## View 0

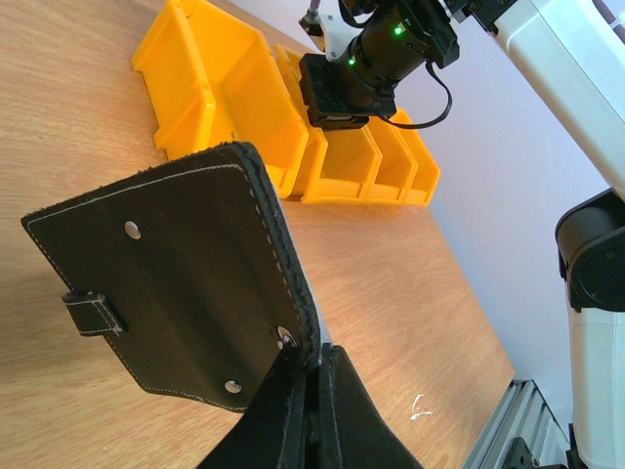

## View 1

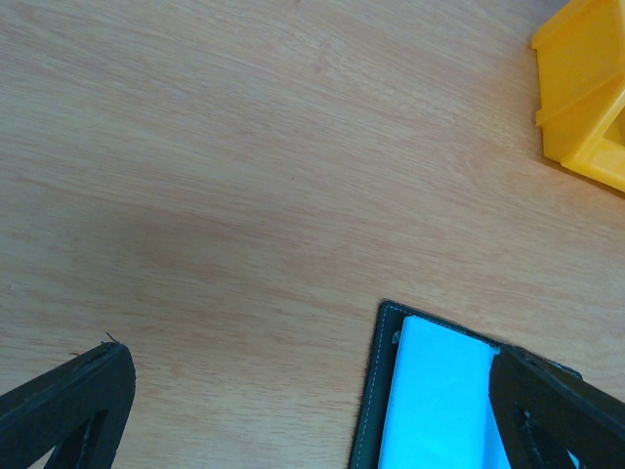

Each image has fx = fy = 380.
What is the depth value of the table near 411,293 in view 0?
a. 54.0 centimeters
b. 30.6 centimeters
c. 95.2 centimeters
a
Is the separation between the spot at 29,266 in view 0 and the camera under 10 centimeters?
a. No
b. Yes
a
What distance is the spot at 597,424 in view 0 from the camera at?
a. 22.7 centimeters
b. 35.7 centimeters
b
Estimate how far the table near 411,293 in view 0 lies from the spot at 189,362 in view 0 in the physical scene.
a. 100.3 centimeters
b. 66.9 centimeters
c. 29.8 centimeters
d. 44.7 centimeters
d
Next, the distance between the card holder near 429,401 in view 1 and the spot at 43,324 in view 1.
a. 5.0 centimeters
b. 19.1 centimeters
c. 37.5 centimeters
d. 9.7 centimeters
b
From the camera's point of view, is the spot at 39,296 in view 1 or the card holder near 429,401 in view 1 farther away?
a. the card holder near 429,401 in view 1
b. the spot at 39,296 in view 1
a
